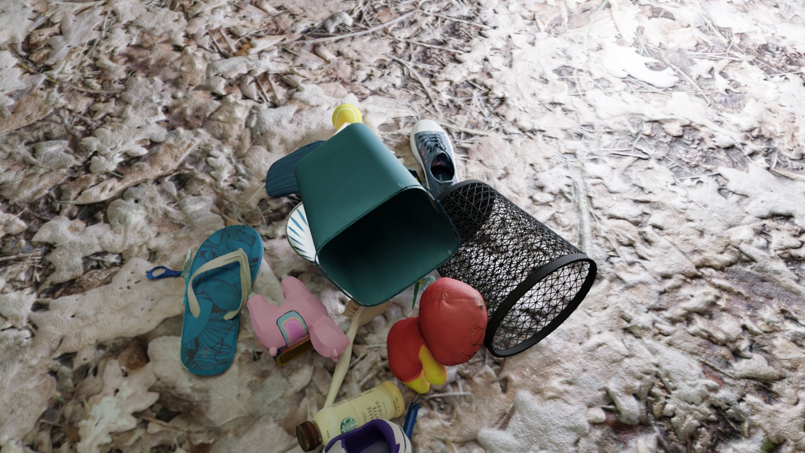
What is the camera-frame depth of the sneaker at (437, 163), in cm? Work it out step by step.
Edge pixels: (420, 120), (448, 188)
Real size parallel to the image plane: about 15.2 cm
Apparent size = sqrt((448 - 420)^2 + (188 - 120)^2) = 74 px
Focal length: about 580 px
Distance from the camera = focal length * real size / apparent size = 580 * 15.2 / 74 = 119.1 cm
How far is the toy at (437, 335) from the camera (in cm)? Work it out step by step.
Edge pixels: (477, 290), (397, 379)
Real size parallel to the image plane: about 18.2 cm
Apparent size = sqrt((477 - 397)^2 + (379 - 290)^2) = 120 px
Distance from the camera = focal length * real size / apparent size = 580 * 18.2 / 120 = 88.0 cm
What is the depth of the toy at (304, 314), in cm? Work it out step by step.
Edge pixels: (281, 282), (337, 358)
Real size parallel to the image plane: about 14.8 cm
Apparent size = sqrt((337 - 281)^2 + (358 - 282)^2) = 94 px
Distance from the camera = focal length * real size / apparent size = 580 * 14.8 / 94 = 91.3 cm
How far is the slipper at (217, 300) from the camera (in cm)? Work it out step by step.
Edge pixels: (236, 225), (193, 373)
Real size parallel to the image plane: about 26.5 cm
Apparent size = sqrt((236 - 193)^2 + (373 - 225)^2) = 154 px
Distance from the camera = focal length * real size / apparent size = 580 * 26.5 / 154 = 99.8 cm
